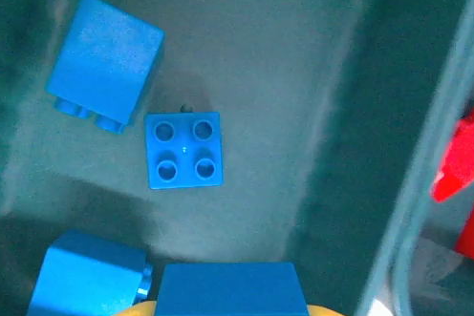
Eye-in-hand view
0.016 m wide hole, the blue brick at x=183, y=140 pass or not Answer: No.
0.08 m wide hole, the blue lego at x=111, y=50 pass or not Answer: Yes.
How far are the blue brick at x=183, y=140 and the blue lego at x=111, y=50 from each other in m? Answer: 0.044 m.
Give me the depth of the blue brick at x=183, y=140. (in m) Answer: 0.159 m.
